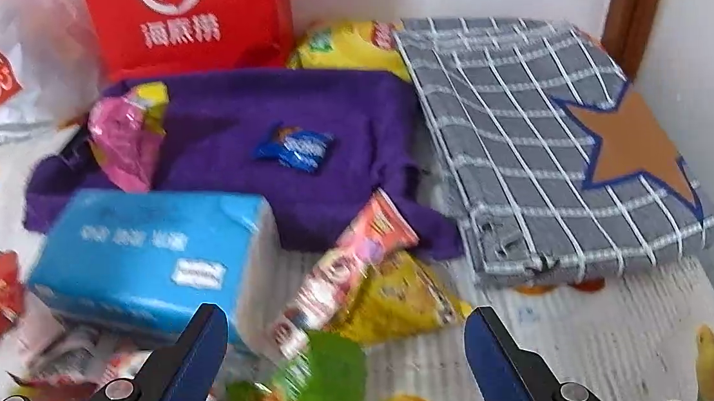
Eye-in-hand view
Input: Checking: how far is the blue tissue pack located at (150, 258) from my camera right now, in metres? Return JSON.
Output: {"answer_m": 0.201}
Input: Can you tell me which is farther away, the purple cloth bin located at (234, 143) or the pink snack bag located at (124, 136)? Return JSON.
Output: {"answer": "purple cloth bin"}
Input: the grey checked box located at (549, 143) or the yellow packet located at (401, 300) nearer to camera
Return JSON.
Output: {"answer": "yellow packet"}
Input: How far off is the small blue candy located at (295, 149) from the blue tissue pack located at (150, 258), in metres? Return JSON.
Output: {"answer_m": 0.167}
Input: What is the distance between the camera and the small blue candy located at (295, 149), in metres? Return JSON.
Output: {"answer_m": 0.333}
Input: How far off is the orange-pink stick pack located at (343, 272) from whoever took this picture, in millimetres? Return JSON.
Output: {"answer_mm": 229}
